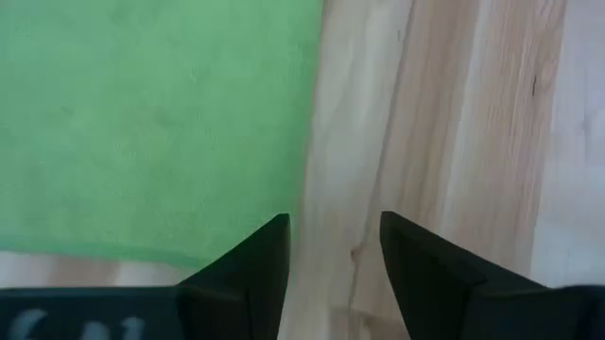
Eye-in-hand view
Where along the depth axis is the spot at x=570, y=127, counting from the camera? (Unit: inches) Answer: Somewhere near 5.8 inches.
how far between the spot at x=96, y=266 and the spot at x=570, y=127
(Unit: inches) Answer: Roughly 9.0 inches.
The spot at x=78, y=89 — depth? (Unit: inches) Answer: It's 5.5 inches away.
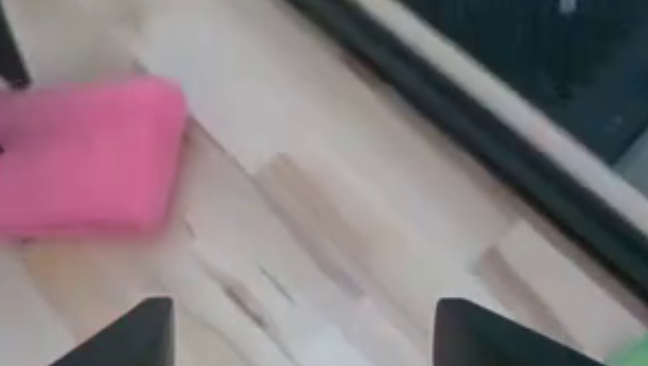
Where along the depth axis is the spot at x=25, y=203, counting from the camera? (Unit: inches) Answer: Somewhere near 14.8 inches.
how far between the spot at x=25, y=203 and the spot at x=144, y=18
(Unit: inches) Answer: Roughly 5.9 inches.
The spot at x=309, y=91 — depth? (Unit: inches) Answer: It's 16.8 inches away.
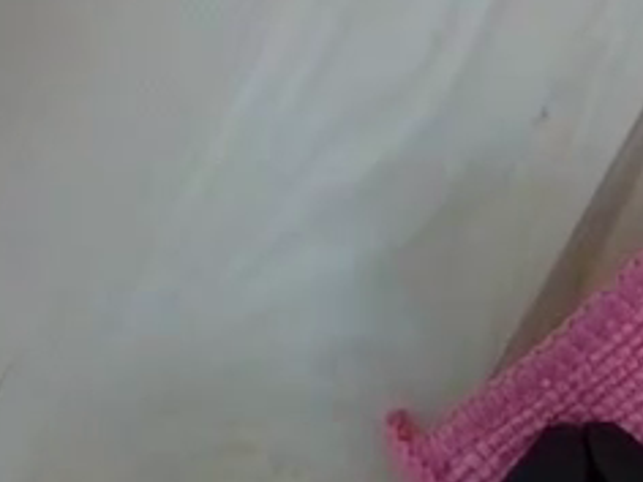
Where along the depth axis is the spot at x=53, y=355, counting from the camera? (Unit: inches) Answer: Somewhere near 3.7 inches.
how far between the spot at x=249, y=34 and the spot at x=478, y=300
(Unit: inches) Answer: Roughly 1.4 inches.
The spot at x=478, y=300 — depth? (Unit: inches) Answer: It's 3.5 inches away.
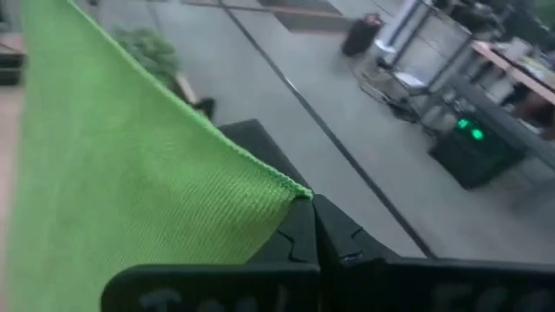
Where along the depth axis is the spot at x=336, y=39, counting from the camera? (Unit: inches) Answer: Somewhere near 141.9 inches.
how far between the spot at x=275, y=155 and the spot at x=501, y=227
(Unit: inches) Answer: Roughly 84.2 inches.
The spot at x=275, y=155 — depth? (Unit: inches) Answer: It's 40.7 inches away.
